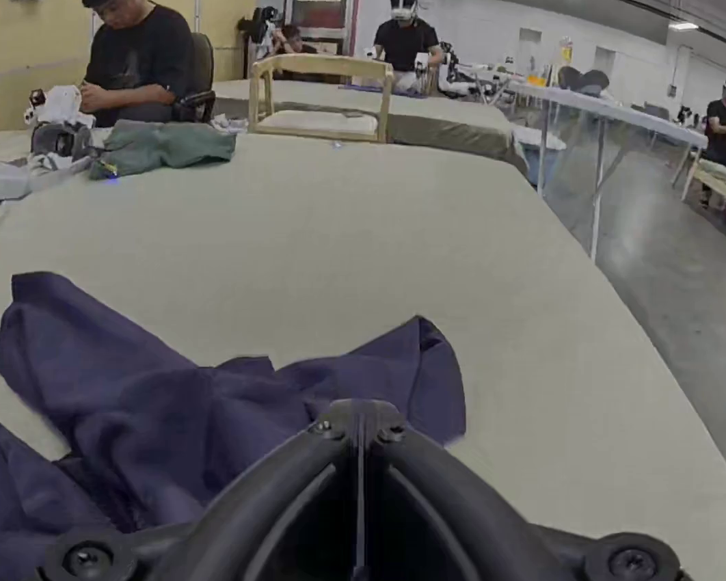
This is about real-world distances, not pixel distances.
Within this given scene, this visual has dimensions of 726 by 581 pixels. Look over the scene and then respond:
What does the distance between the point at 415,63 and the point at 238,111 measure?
1568mm

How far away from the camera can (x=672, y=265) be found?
5.759 feet

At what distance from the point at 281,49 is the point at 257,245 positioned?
3.06 meters

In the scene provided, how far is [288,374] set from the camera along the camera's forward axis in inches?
11.29

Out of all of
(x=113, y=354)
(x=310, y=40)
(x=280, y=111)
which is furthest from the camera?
(x=310, y=40)

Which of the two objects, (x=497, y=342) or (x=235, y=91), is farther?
(x=235, y=91)

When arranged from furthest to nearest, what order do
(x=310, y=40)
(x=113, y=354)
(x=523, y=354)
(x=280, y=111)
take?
(x=310, y=40) > (x=280, y=111) > (x=523, y=354) > (x=113, y=354)

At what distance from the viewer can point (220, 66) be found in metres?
2.73

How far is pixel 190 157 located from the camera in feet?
2.37

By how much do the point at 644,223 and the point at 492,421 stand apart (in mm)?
2854

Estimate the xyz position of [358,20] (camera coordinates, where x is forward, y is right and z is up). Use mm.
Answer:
(3279, -45, 2713)

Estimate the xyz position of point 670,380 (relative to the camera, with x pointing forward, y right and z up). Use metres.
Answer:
(0.319, 0.317, -0.105)

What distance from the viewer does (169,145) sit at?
0.73 metres

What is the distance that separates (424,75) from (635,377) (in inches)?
113.94

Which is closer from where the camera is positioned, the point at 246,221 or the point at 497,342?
the point at 497,342

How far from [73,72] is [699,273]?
3707 millimetres

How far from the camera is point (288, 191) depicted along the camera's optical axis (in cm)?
65.4

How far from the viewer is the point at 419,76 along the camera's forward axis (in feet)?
8.53

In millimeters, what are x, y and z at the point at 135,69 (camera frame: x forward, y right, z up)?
(1126, -864, 799)

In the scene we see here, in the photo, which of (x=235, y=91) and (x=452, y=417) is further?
(x=235, y=91)

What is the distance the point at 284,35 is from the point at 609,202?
3.03 m

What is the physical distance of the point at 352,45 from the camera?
331.9cm

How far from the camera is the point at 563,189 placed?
280.5 cm
